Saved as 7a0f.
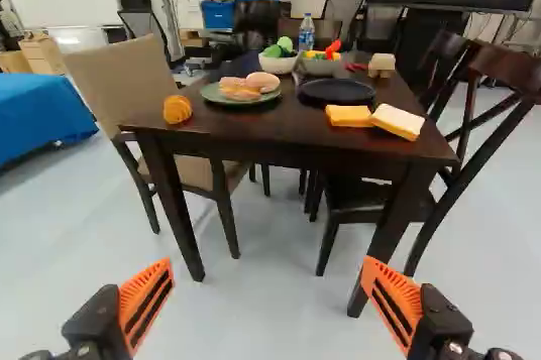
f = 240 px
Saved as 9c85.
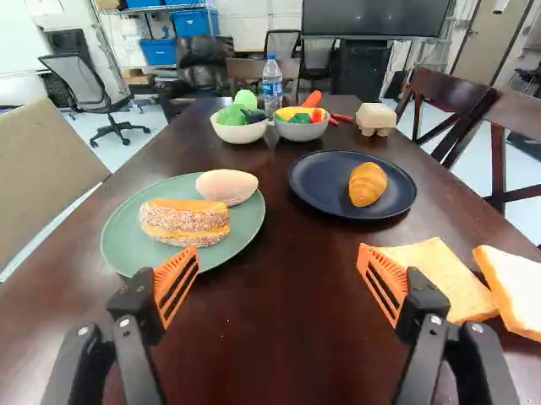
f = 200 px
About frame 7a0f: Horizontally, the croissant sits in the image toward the left.
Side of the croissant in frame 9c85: right.
